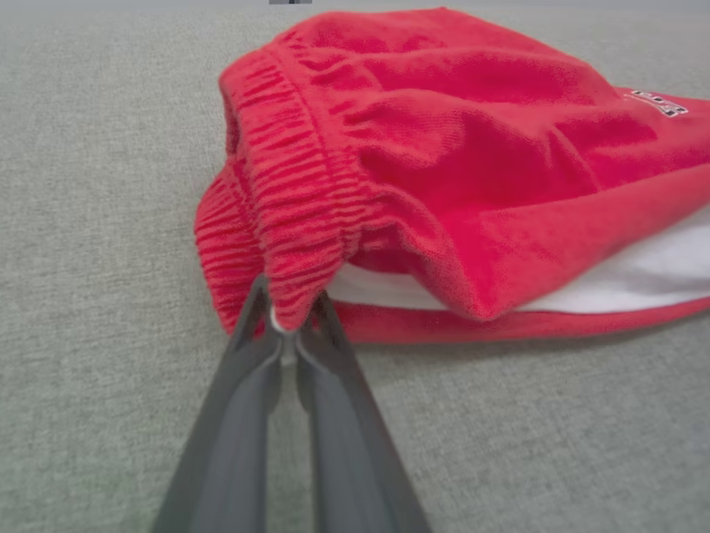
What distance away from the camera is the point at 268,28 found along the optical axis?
25.9 cm

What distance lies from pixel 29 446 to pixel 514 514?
120 millimetres

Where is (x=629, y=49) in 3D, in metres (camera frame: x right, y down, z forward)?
(0.192, -0.152, 0.311)

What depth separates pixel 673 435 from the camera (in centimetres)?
13.2

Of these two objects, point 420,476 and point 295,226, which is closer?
point 295,226

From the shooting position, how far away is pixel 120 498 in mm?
91

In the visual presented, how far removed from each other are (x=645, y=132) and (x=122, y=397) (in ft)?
0.590

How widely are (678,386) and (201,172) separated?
0.177 metres

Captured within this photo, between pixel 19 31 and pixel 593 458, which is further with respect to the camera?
pixel 19 31

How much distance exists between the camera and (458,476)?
0.113 metres

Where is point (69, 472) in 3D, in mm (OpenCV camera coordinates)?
(-67, 49, 91)

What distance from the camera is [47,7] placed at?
1.533ft

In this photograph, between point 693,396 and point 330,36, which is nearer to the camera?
point 330,36

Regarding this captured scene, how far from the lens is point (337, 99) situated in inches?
3.46

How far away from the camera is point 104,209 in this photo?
139 millimetres

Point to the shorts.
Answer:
(481, 147)

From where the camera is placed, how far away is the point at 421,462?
0.370 ft

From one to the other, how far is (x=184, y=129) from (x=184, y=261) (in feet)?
0.244
